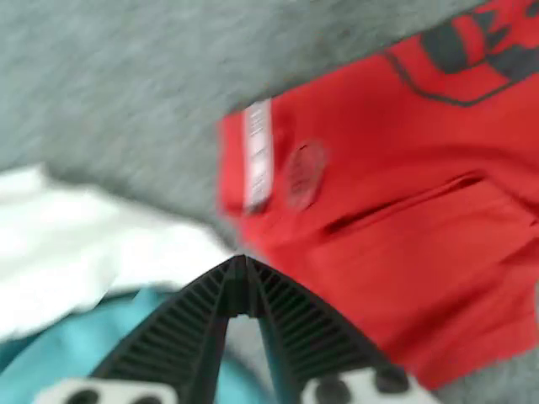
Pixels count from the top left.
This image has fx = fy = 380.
the white label longest visible dimension - 57 mm
the white label grasp width - 15 mm
the white label camera distance - 194 mm
